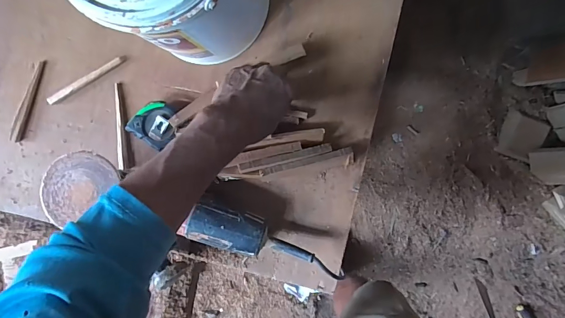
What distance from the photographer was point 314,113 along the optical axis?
50.6 cm

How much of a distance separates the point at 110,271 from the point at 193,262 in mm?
309

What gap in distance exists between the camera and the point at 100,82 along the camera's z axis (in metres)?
0.536

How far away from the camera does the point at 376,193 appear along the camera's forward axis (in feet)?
3.935

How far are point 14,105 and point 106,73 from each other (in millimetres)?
157

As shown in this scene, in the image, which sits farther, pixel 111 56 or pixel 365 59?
pixel 111 56

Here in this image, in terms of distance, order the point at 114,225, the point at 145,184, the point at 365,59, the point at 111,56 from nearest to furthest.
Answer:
the point at 114,225, the point at 145,184, the point at 365,59, the point at 111,56

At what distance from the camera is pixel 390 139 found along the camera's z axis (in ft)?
3.963

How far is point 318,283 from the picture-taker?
1.709ft

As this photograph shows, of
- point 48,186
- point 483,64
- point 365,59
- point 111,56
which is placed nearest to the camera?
point 48,186

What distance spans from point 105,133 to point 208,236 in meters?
0.233

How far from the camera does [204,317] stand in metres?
1.260

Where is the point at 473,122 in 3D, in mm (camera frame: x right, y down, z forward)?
(606, -117, 1135)

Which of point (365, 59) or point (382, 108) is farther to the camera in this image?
point (382, 108)

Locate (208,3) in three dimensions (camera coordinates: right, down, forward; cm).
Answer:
(-6.6, -13.8, 31.8)

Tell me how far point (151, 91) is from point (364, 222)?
88.9cm

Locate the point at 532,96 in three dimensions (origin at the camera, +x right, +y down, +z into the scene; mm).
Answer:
(768, -192, 1099)

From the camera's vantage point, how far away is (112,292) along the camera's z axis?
0.254m

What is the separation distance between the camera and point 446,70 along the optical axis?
114.1cm

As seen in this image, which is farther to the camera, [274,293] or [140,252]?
[274,293]

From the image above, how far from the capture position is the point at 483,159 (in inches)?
45.26

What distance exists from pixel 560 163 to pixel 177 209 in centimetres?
123.9

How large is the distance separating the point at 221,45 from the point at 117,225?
307 millimetres
